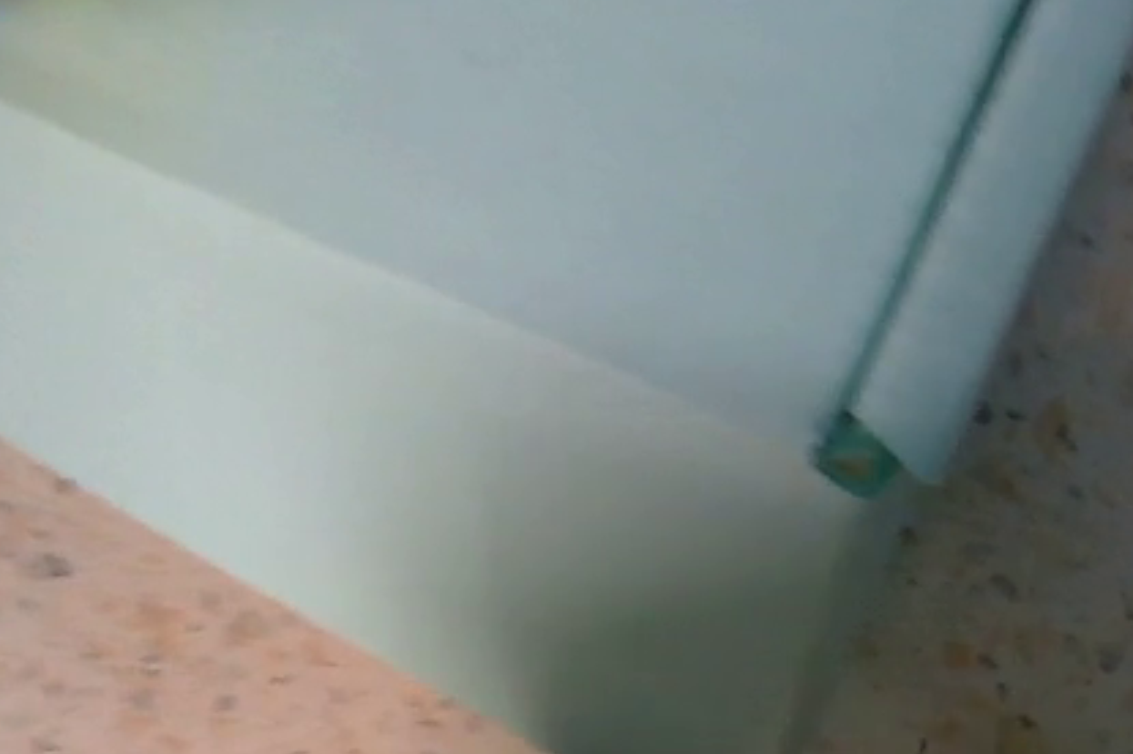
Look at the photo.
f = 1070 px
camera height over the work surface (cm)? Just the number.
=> 10.7
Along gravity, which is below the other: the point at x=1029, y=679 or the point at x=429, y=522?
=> point at x=1029, y=679
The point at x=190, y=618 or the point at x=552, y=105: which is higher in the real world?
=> point at x=552, y=105
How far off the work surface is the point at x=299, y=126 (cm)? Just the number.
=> 2.9
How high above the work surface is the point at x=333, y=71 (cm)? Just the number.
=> 3.0
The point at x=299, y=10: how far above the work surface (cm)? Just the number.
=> 3.0
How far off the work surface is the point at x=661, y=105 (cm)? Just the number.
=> 2.7
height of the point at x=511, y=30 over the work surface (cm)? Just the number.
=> 2.9
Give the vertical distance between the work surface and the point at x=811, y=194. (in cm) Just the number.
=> 2.5
